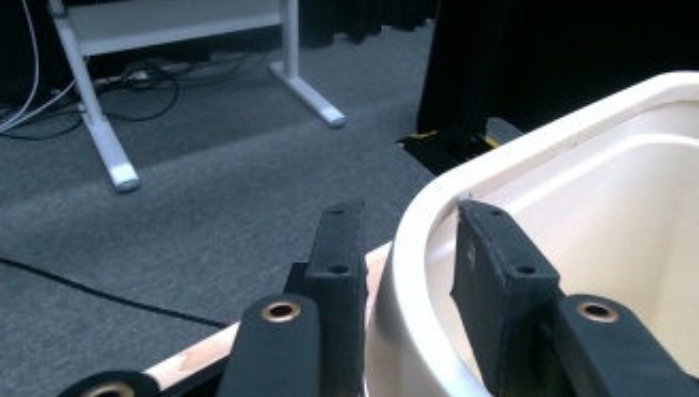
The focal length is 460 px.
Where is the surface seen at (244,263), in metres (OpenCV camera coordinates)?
(-0.278, 0.173, 1.230)

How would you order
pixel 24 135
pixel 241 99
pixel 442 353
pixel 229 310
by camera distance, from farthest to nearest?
pixel 241 99
pixel 24 135
pixel 229 310
pixel 442 353

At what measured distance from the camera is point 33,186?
1377 millimetres

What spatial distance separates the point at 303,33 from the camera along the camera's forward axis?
213.2 cm

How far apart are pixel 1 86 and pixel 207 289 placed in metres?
1.10

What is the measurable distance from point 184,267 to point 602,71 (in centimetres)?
119.2

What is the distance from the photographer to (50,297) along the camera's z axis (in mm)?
1110

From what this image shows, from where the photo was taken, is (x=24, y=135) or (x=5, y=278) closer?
(x=5, y=278)

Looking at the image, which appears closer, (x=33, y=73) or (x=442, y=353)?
(x=442, y=353)

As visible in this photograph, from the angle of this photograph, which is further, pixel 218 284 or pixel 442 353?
pixel 218 284

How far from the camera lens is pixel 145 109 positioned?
1.71 m

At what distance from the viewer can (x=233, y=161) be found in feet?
5.05

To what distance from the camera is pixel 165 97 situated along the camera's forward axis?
177.8 cm

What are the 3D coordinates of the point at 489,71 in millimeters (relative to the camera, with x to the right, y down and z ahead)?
(416, -377, 1373)

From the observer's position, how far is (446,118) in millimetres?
1588

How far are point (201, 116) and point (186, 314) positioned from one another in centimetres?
84.5

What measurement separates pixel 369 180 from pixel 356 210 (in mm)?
1420

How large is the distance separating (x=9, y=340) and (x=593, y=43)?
1.55m

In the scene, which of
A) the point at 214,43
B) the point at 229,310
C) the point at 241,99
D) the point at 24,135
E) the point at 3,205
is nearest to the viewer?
the point at 229,310

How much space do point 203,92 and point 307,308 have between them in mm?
1890

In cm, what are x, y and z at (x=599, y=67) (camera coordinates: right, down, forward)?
(64.9, -33.9, 117.9)

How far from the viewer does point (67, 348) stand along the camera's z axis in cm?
101.9

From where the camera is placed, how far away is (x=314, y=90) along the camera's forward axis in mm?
1845
